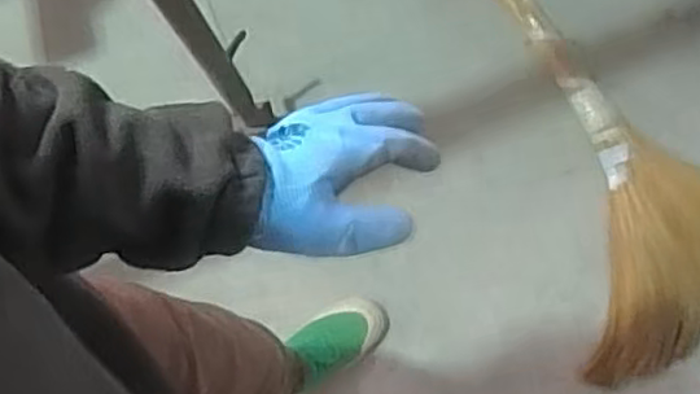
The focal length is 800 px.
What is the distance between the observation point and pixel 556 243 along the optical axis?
137.7cm

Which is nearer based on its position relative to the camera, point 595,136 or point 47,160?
point 47,160

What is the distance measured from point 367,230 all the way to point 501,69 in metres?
1.03

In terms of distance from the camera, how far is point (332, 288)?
4.554 feet

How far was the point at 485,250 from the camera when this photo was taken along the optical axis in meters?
1.40

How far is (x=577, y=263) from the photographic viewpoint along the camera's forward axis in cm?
136.0

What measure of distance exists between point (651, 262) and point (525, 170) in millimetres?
271

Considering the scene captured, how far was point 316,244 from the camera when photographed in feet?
1.56

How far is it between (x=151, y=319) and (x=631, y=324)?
3.042ft

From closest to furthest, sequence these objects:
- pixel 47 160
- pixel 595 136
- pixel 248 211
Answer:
pixel 47 160
pixel 248 211
pixel 595 136

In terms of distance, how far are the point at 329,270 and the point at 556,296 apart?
1.300 feet

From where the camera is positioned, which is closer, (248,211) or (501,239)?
(248,211)

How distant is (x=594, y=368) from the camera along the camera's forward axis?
1329 mm

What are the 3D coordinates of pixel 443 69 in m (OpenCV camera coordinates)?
(0.177, -0.238, 1.484)

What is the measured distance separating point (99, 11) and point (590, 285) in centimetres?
107.2

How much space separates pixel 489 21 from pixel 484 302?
0.51m

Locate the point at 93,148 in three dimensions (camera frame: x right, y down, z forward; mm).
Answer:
(-127, -24, 417)

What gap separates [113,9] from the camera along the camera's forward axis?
158.8 cm

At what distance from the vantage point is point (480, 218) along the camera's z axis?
4.624 feet

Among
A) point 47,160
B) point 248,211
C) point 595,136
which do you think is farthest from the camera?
point 595,136

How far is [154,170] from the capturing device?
42.7cm

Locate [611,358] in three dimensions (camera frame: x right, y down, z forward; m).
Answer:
(0.447, 0.277, 1.327)

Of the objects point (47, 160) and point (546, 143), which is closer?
point (47, 160)
